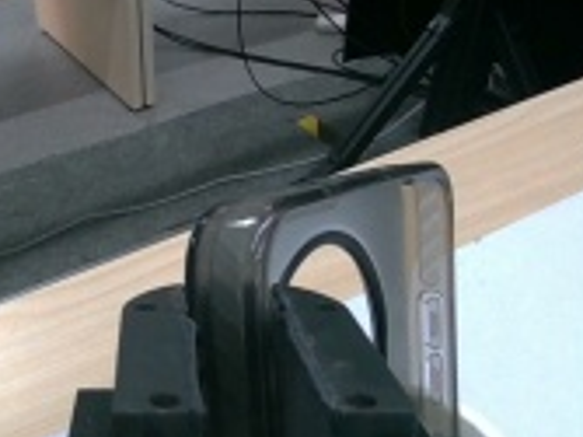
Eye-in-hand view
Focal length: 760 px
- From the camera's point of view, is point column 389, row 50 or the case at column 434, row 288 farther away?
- point column 389, row 50
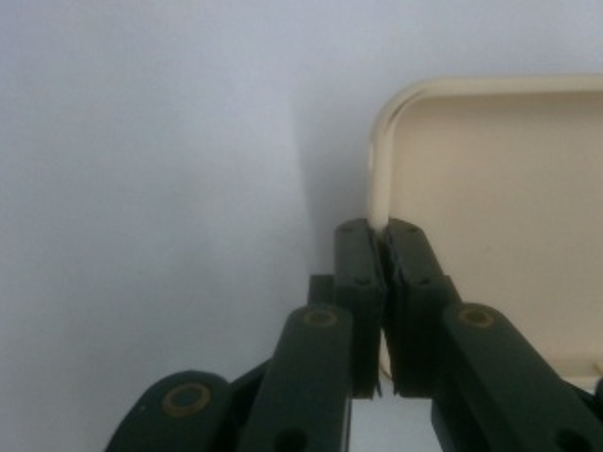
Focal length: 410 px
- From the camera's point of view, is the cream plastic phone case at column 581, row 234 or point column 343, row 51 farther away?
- point column 343, row 51
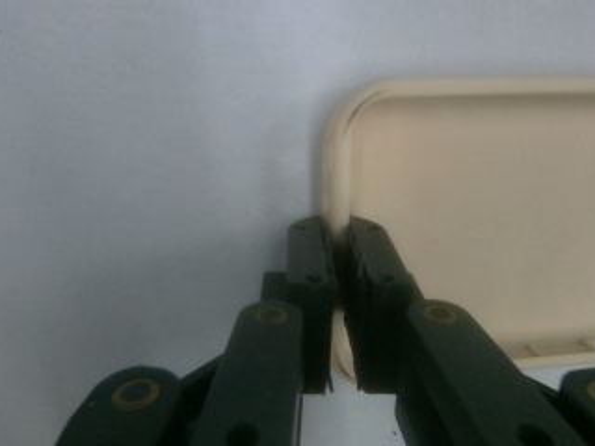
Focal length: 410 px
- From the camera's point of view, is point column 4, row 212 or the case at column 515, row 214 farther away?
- the case at column 515, row 214
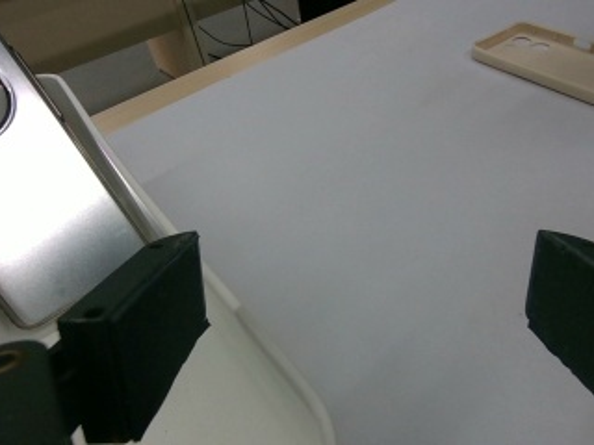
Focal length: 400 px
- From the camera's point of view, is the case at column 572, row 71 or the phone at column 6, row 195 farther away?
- the case
